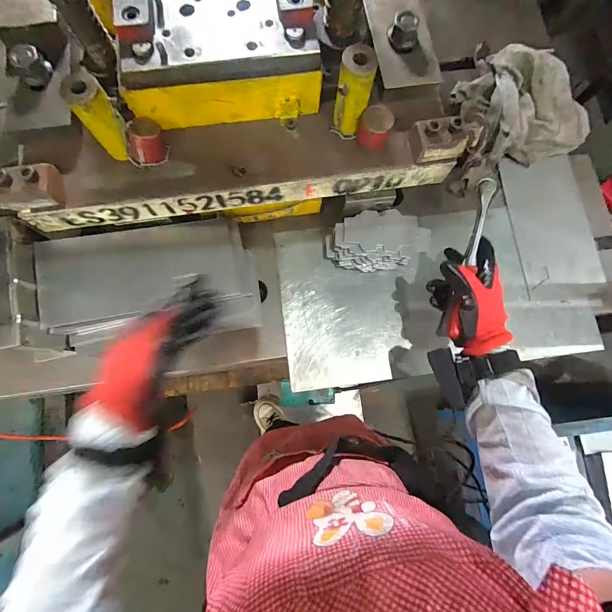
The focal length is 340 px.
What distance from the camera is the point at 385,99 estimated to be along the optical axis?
0.463 meters

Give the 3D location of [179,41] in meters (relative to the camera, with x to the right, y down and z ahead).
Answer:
(-0.142, -0.296, 0.380)

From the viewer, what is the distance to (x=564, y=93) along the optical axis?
0.584 m

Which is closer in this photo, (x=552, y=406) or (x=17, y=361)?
(x=17, y=361)

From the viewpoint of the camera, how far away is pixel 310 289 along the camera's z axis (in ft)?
1.805

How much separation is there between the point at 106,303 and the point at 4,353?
8.89 inches

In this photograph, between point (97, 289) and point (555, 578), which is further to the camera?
point (97, 289)

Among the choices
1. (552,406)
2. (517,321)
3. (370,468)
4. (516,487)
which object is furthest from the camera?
(552,406)

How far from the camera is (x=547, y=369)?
167.0 cm

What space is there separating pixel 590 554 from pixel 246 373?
1.114 meters

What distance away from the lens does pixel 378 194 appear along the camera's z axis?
49.7cm

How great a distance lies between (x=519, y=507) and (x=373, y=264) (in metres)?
0.344

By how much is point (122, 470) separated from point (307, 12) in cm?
51.9

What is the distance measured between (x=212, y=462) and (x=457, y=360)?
46.61 inches

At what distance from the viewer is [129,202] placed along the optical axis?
43.4 cm

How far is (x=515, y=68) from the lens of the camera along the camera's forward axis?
0.569 meters

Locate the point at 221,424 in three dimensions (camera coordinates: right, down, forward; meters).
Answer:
(-0.329, 0.460, 1.318)

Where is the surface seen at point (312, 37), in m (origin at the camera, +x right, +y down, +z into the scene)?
(0.008, -0.309, 0.390)

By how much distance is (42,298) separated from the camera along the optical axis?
0.450 metres

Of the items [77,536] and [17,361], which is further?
[17,361]

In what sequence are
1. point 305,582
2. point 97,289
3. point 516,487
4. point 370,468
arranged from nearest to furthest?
point 305,582 → point 516,487 → point 370,468 → point 97,289

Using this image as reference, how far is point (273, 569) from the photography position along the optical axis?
0.216 metres

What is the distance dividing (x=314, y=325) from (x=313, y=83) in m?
0.328
